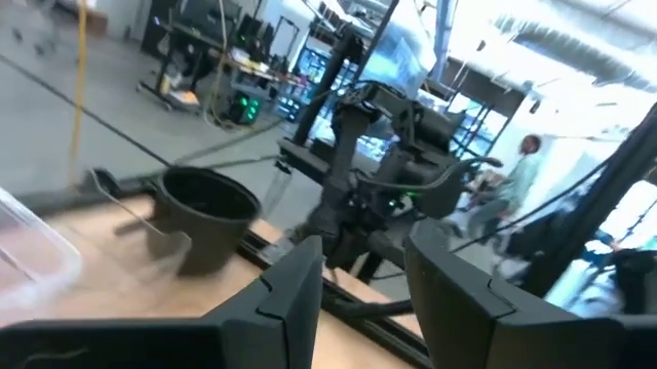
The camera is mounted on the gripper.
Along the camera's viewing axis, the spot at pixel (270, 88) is five hundred nine centimetres out.
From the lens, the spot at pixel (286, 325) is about six centimetres away.
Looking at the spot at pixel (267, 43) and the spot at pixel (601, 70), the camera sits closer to the spot at pixel (601, 70).
